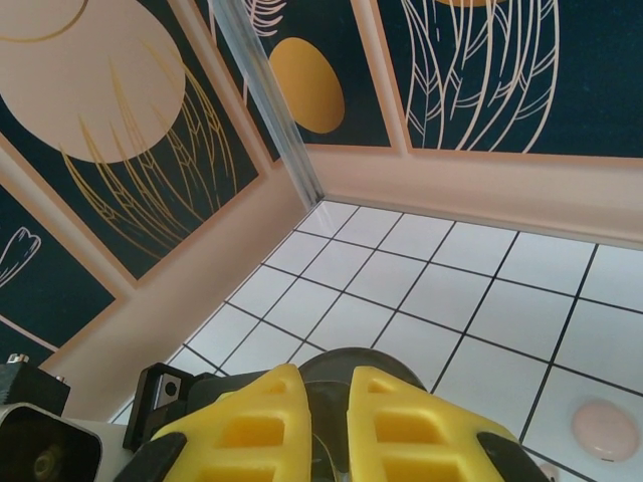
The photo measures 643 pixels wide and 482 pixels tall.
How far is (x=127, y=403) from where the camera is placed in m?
0.633

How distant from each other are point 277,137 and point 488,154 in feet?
1.361

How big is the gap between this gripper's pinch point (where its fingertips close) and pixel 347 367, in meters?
0.029

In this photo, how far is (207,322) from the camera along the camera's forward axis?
2.265ft

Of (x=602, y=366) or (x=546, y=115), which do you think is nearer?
(x=602, y=366)

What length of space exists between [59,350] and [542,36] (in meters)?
0.769

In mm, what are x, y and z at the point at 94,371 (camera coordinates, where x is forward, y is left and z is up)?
(633, 364, -203)

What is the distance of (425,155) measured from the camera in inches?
25.63

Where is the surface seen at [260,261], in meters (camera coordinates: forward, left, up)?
(0.769, 0.117, -0.032)

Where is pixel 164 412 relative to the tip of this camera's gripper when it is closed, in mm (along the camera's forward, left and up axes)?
(57, 62, -29)

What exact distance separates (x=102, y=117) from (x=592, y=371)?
2.324 feet

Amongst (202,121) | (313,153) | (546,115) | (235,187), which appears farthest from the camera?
(313,153)

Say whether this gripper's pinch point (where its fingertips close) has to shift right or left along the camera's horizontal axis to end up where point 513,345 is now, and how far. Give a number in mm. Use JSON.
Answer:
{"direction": "right", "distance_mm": 224}

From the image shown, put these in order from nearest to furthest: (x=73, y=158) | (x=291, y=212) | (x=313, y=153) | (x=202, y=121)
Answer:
(x=73, y=158) < (x=202, y=121) < (x=313, y=153) < (x=291, y=212)

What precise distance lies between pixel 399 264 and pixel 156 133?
1.465 feet

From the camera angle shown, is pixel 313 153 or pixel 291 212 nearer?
pixel 313 153

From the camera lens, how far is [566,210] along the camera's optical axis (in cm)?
55.8

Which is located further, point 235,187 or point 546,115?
point 235,187

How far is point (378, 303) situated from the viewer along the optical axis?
0.585m

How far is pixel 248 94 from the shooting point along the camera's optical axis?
0.752m

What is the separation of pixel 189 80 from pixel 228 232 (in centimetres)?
27.9

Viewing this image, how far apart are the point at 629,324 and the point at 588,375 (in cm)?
8.1

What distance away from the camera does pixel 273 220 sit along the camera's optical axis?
2.797 feet

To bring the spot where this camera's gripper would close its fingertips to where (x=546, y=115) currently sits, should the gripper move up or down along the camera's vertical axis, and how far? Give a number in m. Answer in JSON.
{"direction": "up", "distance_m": 0.196}

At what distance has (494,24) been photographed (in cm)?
45.7

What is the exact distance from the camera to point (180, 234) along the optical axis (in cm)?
70.5

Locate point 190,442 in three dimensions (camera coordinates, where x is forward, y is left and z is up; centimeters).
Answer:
(6.1, 2.0, -3.1)
